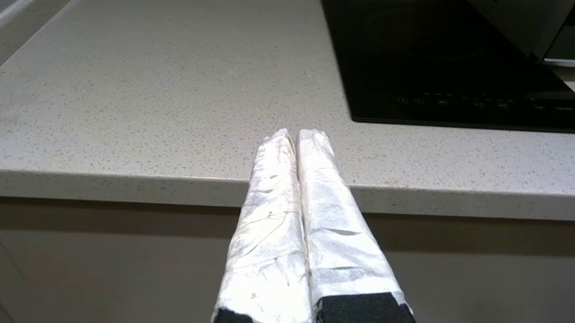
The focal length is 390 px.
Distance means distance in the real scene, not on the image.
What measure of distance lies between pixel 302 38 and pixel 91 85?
0.325 m

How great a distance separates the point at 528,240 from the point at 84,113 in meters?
0.556

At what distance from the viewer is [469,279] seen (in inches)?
21.59

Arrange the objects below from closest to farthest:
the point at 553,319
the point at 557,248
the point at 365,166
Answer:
the point at 365,166 < the point at 557,248 < the point at 553,319

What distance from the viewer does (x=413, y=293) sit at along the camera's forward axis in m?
0.570

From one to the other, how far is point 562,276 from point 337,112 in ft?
1.258

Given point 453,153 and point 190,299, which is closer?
point 453,153

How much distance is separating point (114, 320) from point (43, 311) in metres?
0.119

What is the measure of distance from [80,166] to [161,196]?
0.279 ft

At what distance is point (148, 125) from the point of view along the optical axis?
425 millimetres

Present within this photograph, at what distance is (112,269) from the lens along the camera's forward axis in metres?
0.502

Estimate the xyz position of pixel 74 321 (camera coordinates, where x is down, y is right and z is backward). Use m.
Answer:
(0.270, -0.359, -0.613)

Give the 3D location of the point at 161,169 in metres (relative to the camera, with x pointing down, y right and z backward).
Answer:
(0.008, -0.126, -0.376)

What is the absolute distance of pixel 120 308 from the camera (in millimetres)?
576

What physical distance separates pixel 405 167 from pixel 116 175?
0.966 feet

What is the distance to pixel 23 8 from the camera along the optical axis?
0.533 metres

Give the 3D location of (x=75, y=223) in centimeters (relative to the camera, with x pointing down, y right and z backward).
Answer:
(7.4, -25.3, -43.7)

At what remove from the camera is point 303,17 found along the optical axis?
68.9cm

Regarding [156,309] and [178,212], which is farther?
[156,309]

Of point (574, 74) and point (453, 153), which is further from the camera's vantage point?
point (574, 74)

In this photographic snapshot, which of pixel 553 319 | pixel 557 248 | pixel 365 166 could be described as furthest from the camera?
pixel 553 319

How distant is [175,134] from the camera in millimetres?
419

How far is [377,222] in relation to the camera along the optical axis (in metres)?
0.462
